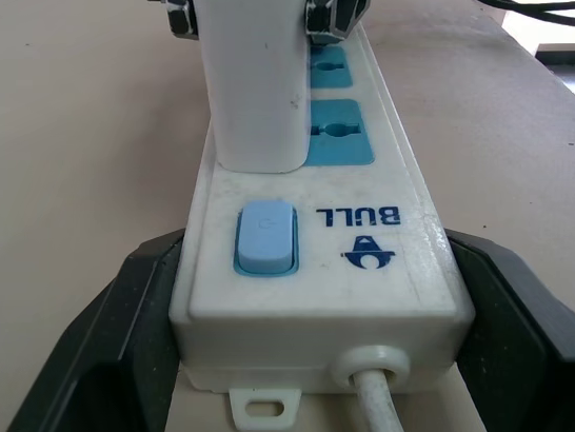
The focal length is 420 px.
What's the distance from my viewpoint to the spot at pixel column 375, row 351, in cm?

Roughly 8.1 cm

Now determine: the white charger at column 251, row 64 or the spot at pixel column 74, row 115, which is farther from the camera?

The spot at pixel column 74, row 115

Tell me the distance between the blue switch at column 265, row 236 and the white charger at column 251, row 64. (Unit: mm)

Roughly 35 mm

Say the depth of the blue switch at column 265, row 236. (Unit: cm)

Roughly 8.5 cm

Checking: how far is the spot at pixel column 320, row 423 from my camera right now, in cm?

Roughly 9.3 cm

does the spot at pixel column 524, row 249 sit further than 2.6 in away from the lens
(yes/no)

Yes

